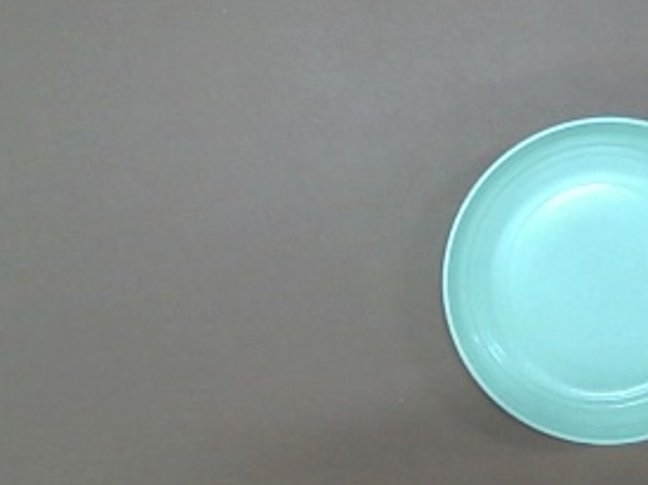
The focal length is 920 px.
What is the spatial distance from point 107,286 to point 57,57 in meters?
0.148

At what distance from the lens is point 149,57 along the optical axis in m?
0.593

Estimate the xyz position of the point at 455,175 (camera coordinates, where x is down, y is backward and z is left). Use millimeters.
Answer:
(-42, -567, -83)

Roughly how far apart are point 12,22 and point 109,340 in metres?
0.211

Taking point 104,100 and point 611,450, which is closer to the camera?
point 611,450

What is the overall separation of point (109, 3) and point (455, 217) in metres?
0.256

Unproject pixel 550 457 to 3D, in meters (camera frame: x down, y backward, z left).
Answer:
(0.137, -0.565, -0.144)

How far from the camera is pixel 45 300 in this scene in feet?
2.000

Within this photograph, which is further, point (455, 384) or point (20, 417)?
point (20, 417)

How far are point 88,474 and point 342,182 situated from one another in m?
0.253

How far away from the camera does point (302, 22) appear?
22.73 inches

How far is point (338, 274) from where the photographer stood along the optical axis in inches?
22.86

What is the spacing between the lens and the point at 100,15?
59.6 centimetres

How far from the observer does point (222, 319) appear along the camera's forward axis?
59.3 centimetres

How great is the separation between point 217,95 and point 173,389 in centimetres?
19.0

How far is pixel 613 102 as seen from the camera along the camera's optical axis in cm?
55.1

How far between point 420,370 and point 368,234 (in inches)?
3.64

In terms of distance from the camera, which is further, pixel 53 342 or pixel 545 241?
pixel 53 342

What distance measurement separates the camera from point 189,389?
0.598 m

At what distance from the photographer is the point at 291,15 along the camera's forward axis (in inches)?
22.76

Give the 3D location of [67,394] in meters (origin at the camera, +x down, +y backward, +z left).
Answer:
(0.099, -0.610, 0.165)
